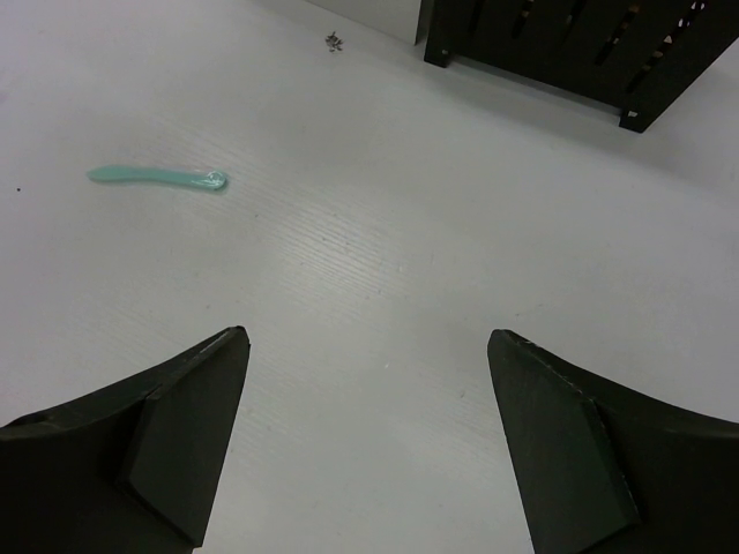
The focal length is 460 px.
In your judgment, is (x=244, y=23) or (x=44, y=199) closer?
(x=44, y=199)

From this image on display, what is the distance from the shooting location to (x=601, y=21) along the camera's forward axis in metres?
0.291

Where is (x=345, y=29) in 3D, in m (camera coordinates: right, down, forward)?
(-0.017, -0.212, 0.389)

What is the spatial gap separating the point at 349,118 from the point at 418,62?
3.16 inches

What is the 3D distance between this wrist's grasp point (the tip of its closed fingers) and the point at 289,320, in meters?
0.171

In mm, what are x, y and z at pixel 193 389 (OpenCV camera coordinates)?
(-40, 27, 106)

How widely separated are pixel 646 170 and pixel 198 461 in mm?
378

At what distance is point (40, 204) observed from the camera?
0.335 metres

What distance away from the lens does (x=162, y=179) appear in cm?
34.2

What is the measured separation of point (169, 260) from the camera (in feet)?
1.062

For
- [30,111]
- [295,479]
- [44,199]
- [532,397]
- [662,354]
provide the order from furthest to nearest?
[30,111] → [44,199] → [662,354] → [295,479] → [532,397]

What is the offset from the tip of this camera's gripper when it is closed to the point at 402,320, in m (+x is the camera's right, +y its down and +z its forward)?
(0.025, 0.010, 0.164)

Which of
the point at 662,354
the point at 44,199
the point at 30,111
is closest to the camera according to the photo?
the point at 662,354

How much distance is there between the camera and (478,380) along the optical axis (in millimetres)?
302

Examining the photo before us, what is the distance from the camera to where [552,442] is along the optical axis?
0.317 ft

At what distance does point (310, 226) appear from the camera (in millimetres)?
333

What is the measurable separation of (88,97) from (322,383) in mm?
298

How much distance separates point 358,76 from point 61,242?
10.26 inches

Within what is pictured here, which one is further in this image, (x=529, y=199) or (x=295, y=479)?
(x=529, y=199)

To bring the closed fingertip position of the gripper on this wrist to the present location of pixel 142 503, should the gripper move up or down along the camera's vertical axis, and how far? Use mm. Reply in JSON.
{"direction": "down", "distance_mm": 21}

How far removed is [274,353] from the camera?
0.305 meters

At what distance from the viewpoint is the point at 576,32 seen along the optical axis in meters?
0.305

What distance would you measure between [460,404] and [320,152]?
211 millimetres

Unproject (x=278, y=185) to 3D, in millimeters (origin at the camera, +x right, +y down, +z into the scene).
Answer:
(-65, -68, 343)

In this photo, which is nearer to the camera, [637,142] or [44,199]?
[44,199]

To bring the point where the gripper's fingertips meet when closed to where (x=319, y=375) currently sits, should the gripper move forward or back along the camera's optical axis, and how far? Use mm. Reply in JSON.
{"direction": "forward", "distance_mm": 152}

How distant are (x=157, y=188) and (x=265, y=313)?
0.424 feet
